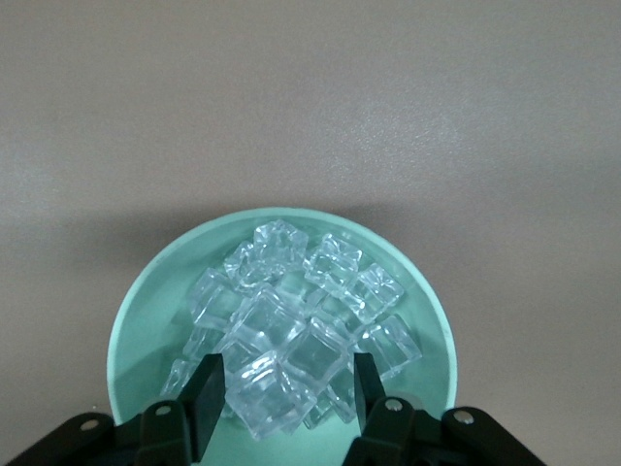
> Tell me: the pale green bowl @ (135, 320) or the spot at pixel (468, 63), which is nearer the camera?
The pale green bowl @ (135, 320)
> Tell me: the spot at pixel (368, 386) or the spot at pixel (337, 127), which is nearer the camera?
The spot at pixel (368, 386)
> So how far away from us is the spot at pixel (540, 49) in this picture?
Around 17.7 centimeters
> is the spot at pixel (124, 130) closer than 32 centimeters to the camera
Yes
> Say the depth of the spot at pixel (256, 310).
Around 16.7 centimeters
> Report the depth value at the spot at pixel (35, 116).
Around 18.2 centimeters
